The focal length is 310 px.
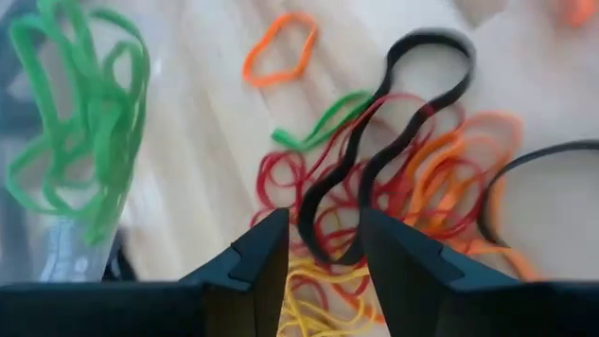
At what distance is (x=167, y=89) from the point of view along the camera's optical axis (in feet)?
0.923

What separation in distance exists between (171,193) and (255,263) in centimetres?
22.4

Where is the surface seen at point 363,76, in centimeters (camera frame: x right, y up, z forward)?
(4.1, 5.9, 19.6)

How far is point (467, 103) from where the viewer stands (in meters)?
0.166

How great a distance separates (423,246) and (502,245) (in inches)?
4.23

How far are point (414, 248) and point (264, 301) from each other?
3.7 centimetres

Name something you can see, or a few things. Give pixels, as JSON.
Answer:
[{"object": "long black band", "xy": [394, 120]}]

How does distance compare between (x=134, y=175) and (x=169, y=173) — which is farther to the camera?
(x=134, y=175)

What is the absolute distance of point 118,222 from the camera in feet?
0.963

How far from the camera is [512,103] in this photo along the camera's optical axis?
0.516ft

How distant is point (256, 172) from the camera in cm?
22.6

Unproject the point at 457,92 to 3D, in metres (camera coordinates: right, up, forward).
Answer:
(0.086, 0.042, 0.167)

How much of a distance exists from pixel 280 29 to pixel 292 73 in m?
0.040

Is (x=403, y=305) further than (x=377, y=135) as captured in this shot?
No

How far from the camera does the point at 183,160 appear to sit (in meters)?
0.262

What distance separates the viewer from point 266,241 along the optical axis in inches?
2.99

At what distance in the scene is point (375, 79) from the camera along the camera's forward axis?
19.2 cm

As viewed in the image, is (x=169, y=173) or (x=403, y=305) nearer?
(x=403, y=305)
